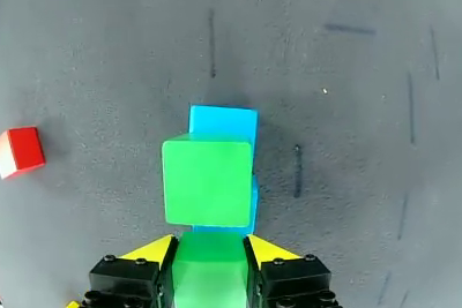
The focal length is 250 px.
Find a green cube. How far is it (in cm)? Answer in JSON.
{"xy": [207, 170], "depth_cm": 7.8}
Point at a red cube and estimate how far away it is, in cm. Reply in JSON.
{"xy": [17, 149], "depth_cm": 12.7}
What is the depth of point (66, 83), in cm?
14.2
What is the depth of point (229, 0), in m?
0.124
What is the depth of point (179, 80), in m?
0.134
